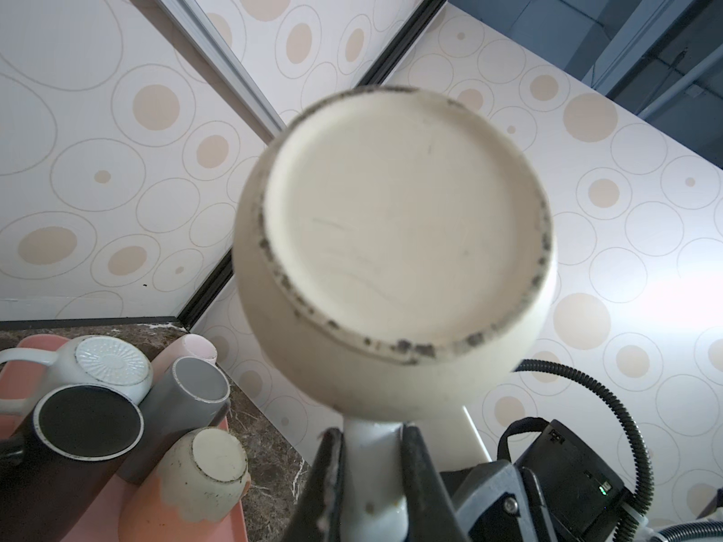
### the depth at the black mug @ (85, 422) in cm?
26.2 centimetres or so.

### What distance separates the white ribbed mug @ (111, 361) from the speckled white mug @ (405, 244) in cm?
Close to 41.0 centimetres.

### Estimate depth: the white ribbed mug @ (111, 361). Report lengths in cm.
34.1 centimetres from the camera.

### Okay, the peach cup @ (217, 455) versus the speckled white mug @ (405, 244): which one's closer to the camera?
The speckled white mug, I think.

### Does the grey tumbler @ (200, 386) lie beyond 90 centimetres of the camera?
No.

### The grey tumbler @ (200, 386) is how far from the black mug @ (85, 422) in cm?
My estimate is 11.1 centimetres.

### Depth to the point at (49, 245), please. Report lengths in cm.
About 41.3 centimetres.

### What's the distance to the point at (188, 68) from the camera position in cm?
Somewhere near 40.6 centimetres.

